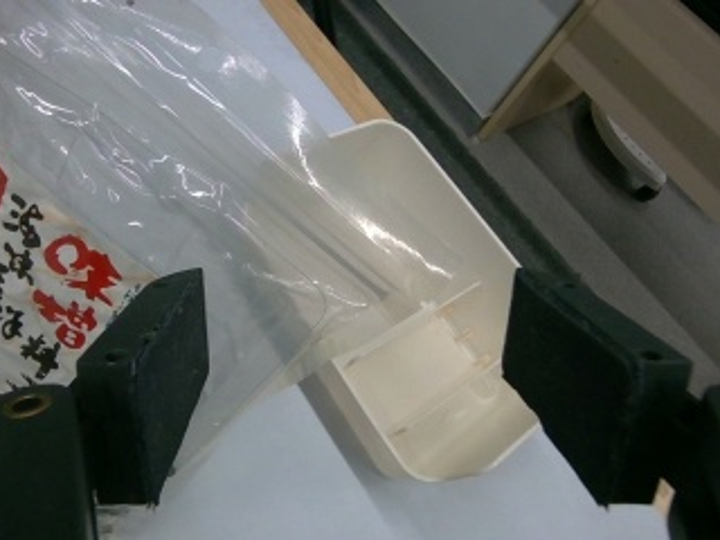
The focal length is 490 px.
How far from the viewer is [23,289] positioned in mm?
170

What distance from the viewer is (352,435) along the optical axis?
0.342m

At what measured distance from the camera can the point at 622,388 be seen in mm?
73

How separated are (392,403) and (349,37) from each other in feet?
5.007

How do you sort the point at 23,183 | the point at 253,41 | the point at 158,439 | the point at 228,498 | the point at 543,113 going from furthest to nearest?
the point at 543,113 > the point at 253,41 > the point at 228,498 > the point at 23,183 > the point at 158,439

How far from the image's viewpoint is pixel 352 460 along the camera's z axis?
33.3 centimetres

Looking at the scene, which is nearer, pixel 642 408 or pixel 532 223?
pixel 642 408

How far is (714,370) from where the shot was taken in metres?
1.439

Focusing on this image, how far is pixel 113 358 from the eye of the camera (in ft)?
0.207

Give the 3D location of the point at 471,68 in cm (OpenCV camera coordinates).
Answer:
(33.1, -60.6, 150.1)

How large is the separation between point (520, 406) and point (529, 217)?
1235 millimetres

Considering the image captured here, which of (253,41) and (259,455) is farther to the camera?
(253,41)

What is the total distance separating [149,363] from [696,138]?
4.605ft

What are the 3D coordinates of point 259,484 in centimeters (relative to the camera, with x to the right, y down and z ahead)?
(-6.4, 13.6, 30.3)

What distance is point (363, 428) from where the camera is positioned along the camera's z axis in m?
0.315

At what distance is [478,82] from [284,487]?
4.750ft

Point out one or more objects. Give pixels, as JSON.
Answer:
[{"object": "tray", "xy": [437, 226]}]

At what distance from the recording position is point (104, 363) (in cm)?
6.1
